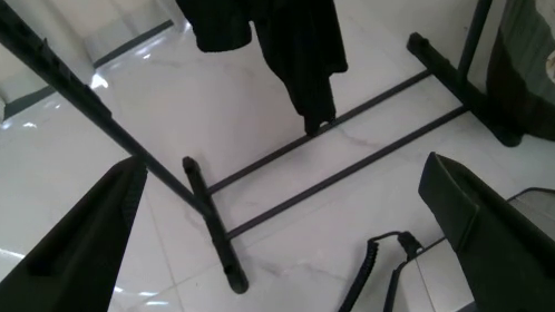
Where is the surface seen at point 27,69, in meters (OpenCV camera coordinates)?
(-0.856, -0.296, 1.198)

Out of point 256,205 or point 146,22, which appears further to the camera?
point 146,22

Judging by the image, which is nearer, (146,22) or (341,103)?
(341,103)

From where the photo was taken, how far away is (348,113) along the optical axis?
101.0 centimetres

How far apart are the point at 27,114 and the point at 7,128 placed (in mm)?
88

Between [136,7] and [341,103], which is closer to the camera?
[341,103]

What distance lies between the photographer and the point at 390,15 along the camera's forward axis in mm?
1151

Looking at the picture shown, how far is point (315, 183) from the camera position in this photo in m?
0.92

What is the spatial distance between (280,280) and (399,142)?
451mm

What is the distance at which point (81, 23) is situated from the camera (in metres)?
1.19

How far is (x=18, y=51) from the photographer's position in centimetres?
42.3

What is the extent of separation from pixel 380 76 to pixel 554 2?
1.561 ft

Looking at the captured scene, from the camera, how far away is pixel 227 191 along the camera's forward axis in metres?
0.96

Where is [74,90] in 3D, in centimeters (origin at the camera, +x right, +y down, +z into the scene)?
(-28.7, -9.2, 49.7)

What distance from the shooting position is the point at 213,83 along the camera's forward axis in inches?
46.08

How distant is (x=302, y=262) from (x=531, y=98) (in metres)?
0.58

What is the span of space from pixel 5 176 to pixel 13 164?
4.9 cm

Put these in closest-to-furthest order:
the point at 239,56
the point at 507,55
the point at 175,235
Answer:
1. the point at 507,55
2. the point at 175,235
3. the point at 239,56

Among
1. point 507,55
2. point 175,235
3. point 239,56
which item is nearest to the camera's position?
point 507,55

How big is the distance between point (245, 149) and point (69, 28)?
29.05 inches

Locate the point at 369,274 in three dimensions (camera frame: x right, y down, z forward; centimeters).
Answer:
(19.5, 25.5, 78.0)

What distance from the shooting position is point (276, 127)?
103.5 cm

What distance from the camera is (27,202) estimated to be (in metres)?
1.09
